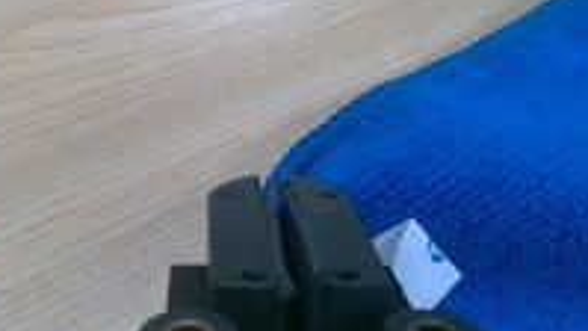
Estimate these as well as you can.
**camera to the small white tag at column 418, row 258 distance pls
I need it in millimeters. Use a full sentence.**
From where the picture was taken, the small white tag at column 418, row 258 is about 121 millimeters away.

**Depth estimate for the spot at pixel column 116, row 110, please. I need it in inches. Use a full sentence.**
The spot at pixel column 116, row 110 has a depth from the camera of 6.4 inches.

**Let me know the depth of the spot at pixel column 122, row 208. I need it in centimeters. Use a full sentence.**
The estimated depth of the spot at pixel column 122, row 208 from the camera is 14.8 centimeters.

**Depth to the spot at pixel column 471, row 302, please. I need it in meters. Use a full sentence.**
The camera sees the spot at pixel column 471, row 302 at a depth of 0.132 meters.

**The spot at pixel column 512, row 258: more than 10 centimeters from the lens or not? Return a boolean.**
True

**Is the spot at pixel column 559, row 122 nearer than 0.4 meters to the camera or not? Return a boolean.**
True

